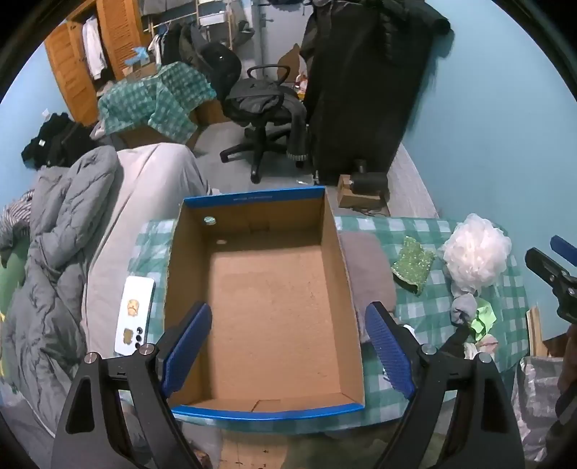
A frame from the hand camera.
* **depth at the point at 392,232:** 422 mm
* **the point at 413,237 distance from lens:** 416 mm
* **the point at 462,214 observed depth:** 643 mm
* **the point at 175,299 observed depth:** 268 mm
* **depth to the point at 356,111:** 906 mm
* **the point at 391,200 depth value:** 1250 mm
